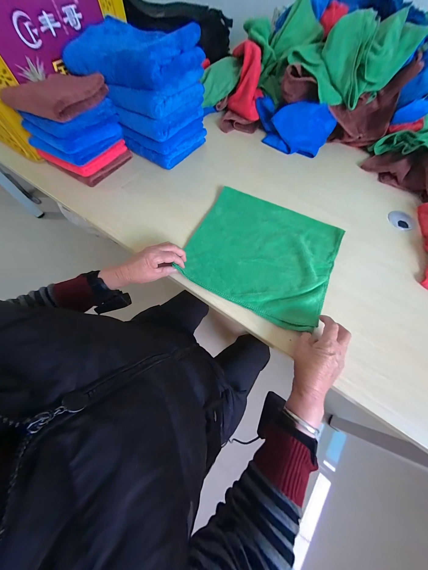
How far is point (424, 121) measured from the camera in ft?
2.026

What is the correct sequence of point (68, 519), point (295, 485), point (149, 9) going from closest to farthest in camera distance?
1. point (68, 519)
2. point (295, 485)
3. point (149, 9)

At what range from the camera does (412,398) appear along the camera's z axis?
0.352 metres

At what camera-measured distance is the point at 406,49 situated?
55.7 cm

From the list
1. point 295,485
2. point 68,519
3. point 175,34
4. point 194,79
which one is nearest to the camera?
point 68,519

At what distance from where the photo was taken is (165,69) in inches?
16.22

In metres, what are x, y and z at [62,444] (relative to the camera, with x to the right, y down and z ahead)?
(-0.098, 0.103, 0.123)

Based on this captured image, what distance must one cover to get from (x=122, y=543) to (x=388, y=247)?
68.7cm

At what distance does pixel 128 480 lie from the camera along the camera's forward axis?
124 millimetres

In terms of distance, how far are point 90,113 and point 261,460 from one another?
0.781 m

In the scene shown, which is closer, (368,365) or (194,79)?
(368,365)

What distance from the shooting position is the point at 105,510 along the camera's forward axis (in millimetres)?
111

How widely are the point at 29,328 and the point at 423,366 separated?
2.069ft

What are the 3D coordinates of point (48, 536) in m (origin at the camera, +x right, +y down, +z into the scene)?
(-0.083, 0.127, 0.095)

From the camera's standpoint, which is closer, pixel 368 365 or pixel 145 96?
pixel 368 365

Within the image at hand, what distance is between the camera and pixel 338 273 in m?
0.444

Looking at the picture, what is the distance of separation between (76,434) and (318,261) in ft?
1.618

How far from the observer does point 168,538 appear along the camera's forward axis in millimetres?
117

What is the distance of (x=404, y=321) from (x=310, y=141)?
61.4 centimetres

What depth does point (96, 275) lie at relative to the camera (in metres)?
0.372

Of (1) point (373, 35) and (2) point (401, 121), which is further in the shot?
(2) point (401, 121)

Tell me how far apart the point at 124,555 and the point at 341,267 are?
1.732ft

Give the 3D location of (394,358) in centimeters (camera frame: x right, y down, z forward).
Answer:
(36.2, 14.8, 38.0)
